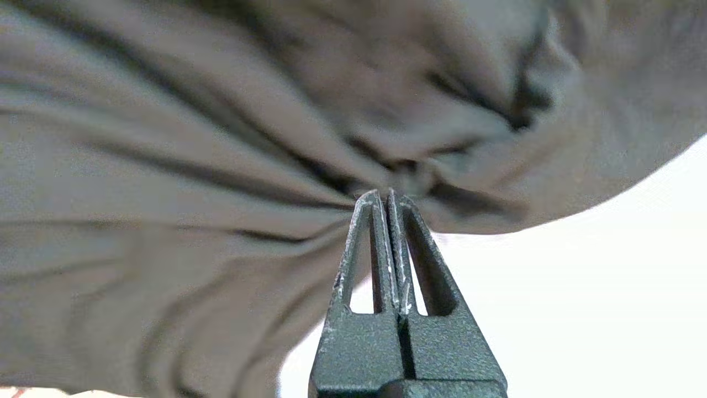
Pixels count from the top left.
Camera-to-spot at pixel x=224, y=64 range (centimeters)? Format: JSON
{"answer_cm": 15.1}
checking depth order, the spot at pixel x=112, y=157 or the spot at pixel x=167, y=345 nearer the camera? Format: JSON
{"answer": "spot at pixel x=112, y=157"}
Distance of the spot at pixel x=592, y=319 from the lens (centimeters)? Format: JSON
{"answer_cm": 19.5}
please estimate depth for the spot at pixel x=181, y=125
I need it in centimeters. Format: JSON
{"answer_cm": 16.2}
Quick sanity check: the spot at pixel x=421, y=143 more than 24 cm out from the camera? Format: JSON
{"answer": false}
What depth would a depth sensor at the camera report for the spot at pixel x=117, y=106 (centimeters)? Format: JSON
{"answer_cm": 16.2}
